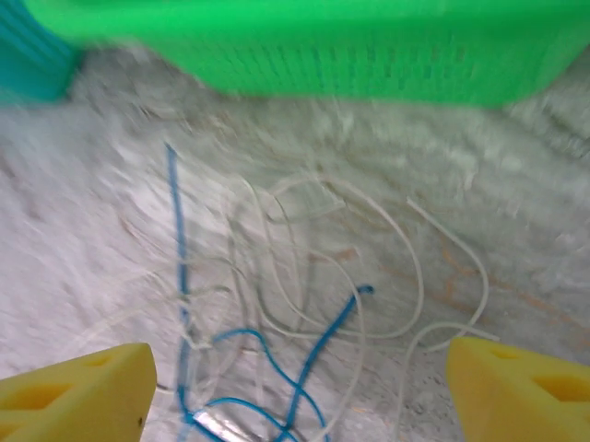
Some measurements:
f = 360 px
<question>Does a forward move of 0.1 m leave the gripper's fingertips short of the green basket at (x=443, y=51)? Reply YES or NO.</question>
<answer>NO</answer>
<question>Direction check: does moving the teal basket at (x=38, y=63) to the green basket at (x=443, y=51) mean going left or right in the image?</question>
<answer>Right</answer>
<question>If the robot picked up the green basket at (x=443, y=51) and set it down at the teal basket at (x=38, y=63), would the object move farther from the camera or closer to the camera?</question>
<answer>Farther</answer>
